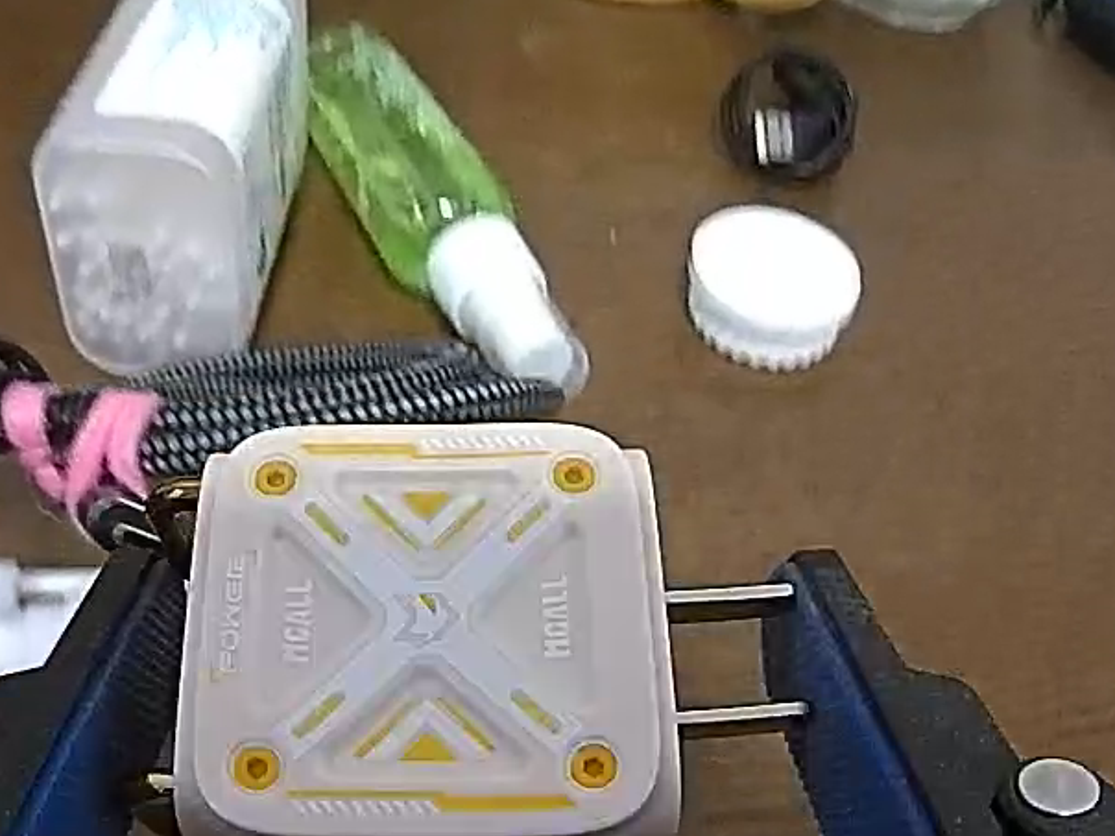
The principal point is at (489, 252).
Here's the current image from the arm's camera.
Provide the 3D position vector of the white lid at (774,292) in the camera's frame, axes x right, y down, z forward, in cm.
6.7, 0.5, 24.7
